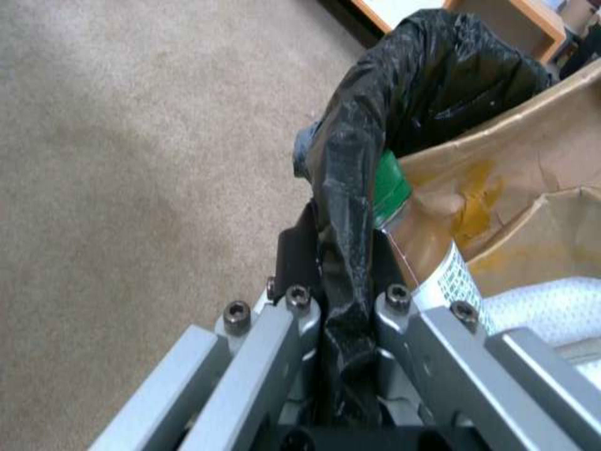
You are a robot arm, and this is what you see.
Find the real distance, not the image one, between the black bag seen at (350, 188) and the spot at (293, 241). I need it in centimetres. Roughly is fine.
about 3 cm
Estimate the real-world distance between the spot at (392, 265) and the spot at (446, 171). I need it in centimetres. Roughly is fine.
about 6 cm
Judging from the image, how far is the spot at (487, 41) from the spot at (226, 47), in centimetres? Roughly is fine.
about 85 cm
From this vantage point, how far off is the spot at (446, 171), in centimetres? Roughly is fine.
about 15 cm
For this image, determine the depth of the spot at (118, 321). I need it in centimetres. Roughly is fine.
about 44 cm
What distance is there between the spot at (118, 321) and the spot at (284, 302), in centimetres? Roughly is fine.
about 44 cm
